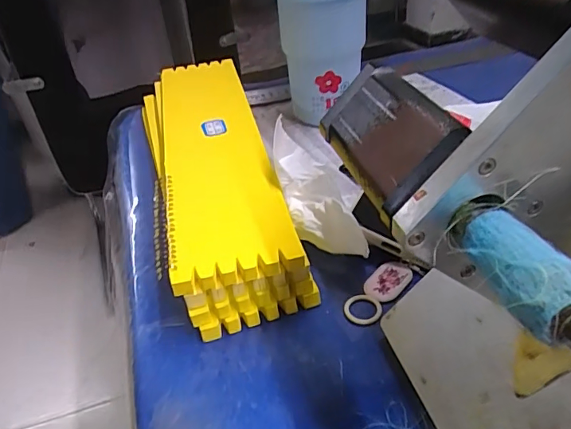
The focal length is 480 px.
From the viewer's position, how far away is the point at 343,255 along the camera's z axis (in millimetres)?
343

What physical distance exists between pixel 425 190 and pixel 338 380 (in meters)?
0.155

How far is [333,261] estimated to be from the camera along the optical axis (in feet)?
1.155

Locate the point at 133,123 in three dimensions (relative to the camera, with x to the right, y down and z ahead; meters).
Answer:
(-0.169, -0.101, 0.534)

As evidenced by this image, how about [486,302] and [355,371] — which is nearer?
[486,302]

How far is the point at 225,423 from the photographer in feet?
0.852

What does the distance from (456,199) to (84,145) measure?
0.998 metres

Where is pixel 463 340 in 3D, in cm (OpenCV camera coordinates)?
(9.1, 6.5, 24.5)

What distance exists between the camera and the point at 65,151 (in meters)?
1.033

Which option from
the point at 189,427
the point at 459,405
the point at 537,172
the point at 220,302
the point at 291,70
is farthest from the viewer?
the point at 291,70

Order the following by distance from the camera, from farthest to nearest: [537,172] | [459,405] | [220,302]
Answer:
[220,302], [459,405], [537,172]

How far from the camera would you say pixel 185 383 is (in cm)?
28.0

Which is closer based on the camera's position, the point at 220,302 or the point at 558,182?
the point at 558,182

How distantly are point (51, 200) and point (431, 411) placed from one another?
5.242ft

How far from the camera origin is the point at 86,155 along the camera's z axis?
103.6cm

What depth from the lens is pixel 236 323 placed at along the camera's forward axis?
0.303 metres

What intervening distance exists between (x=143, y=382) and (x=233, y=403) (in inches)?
2.33

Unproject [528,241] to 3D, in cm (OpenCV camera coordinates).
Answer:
(7.0, 0.8, 13.9)

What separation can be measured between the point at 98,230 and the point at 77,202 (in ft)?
0.415

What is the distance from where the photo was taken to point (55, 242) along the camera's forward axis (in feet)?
4.913

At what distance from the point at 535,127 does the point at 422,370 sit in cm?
15.5

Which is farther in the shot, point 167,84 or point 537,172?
point 167,84

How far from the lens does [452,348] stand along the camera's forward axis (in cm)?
24.8
